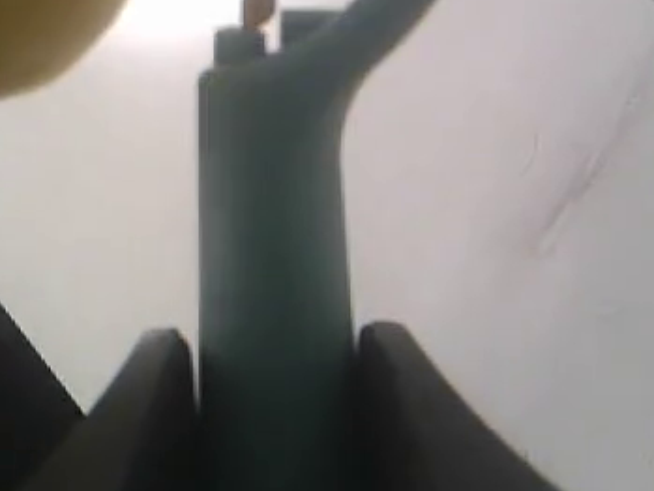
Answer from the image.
Between the point near column 280, row 323 and the surface at column 619, row 325, how far is it? (in millimetres)
Answer: around 224 mm
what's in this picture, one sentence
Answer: Two dark gripper fingers hold a long dark green object with an arm angling off its top, over a pale surface, with a rounded yellow thing at the top left.
I want to know how far the surface at column 293, row 480 is from the camera. (in millimetres)
Answer: around 108 mm
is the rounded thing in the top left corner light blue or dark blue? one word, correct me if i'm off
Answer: Yellow
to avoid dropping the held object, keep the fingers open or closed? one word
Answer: Closed
How do the surface at column 96, row 437 and the surface at column 619, row 325 compare, which is closer to the camera?
Answer: the surface at column 96, row 437
How much distance separates the camera from the point near column 280, row 323? (in millimetres)
Answer: around 110 mm
